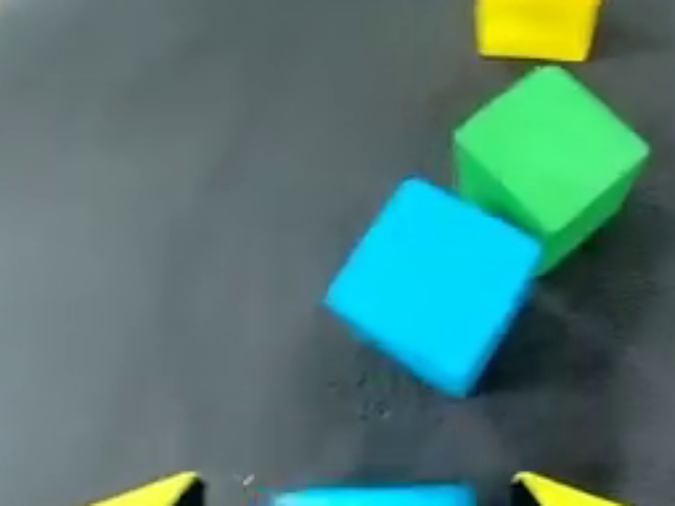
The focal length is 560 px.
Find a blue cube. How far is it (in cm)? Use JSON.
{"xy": [432, 287], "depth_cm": 10.1}
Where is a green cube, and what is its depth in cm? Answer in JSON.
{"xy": [546, 157], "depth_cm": 10.6}
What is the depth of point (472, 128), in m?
0.110
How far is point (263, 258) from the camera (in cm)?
14.1
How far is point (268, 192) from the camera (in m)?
0.146
